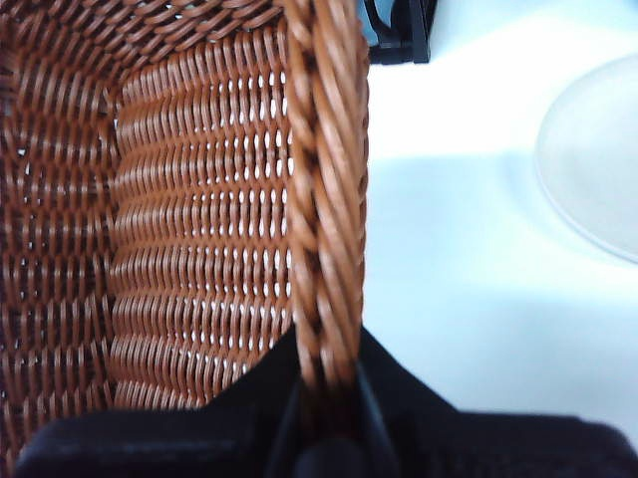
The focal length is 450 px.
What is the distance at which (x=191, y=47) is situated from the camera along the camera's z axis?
219mm

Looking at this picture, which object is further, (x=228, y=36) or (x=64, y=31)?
(x=64, y=31)

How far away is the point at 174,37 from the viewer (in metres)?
0.215

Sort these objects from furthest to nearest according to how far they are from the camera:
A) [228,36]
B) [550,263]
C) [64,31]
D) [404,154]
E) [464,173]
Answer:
[404,154], [464,173], [550,263], [64,31], [228,36]

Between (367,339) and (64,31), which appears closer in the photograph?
(367,339)

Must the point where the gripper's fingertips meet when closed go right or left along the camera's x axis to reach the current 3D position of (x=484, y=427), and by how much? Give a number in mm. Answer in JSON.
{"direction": "right", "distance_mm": 19}

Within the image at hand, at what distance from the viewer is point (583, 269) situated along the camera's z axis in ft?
1.105

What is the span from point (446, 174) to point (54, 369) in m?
0.334

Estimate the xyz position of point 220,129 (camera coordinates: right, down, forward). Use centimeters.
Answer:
(-5.0, -5.1, 21.1)

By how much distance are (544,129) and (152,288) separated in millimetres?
327

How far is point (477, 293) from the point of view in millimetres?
354

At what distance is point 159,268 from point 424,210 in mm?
250

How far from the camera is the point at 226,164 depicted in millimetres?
208

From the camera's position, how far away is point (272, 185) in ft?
0.633

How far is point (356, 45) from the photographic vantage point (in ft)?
0.296

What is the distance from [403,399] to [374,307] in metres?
0.293

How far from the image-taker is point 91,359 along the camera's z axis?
251 mm

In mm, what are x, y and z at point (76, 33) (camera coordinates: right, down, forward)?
(-127, -104, 229)

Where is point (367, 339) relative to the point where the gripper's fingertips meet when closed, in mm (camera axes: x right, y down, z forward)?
(9, -5, -12)

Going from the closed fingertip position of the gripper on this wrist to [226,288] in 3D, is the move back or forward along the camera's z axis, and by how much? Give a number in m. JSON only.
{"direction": "forward", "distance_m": 0.079}

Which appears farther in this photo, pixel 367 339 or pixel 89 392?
pixel 89 392

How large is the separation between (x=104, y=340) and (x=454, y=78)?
1.314 feet

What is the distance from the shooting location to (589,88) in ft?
1.257

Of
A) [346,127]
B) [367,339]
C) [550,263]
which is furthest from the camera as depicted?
[550,263]

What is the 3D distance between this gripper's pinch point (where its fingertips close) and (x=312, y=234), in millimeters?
43

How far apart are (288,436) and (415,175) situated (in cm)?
37.2

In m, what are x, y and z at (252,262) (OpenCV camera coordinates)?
(-0.032, 0.011, 0.196)
